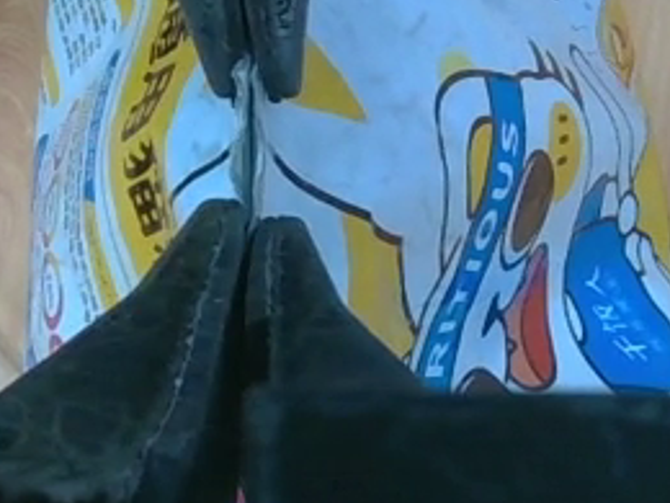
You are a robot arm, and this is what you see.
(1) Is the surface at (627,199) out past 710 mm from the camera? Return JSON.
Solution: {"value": false}
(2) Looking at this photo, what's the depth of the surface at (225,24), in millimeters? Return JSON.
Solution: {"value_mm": 140}
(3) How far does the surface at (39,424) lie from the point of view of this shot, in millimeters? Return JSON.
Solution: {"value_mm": 81}
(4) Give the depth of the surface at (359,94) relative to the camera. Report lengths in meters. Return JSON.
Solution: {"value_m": 0.189}
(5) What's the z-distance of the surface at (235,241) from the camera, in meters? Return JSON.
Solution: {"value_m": 0.135}
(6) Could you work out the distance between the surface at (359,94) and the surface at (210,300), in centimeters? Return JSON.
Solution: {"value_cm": 8.6}
